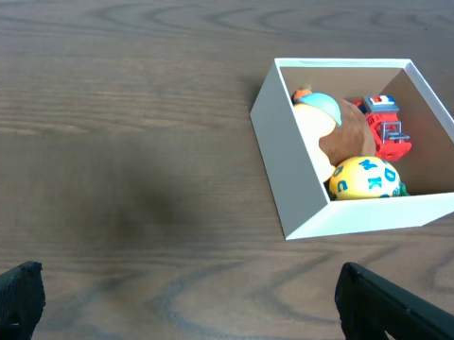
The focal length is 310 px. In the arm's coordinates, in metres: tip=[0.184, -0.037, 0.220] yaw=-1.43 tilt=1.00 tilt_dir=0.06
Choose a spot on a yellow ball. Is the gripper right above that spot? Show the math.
Yellow ball: pixel (365, 178)
Where the gripper would land: (154, 330)
Error right in the image ≈ 0.204 m
Error up in the image ≈ 0.135 m
Image right, in the arm's axes = (cos(yaw), sin(yaw)) = (cos(-1.43), sin(-1.43)) = (0.140, -0.990)
Image up, in the arm's axes = (-sin(yaw), cos(yaw)) = (0.990, 0.140)
Move = error right * image right + error up * image up = 0.204 * (0.140, -0.990) + 0.135 * (0.990, 0.140) = (0.162, -0.183) m
Target = tip + move = (0.184, -0.037) + (0.162, -0.183) = (0.346, -0.220) m
Distance to move = sqrt(0.162^2 + (-0.183)^2) = 0.244 m
Lined up (within 0.02 m)? 0.244 >= 0.02, so no
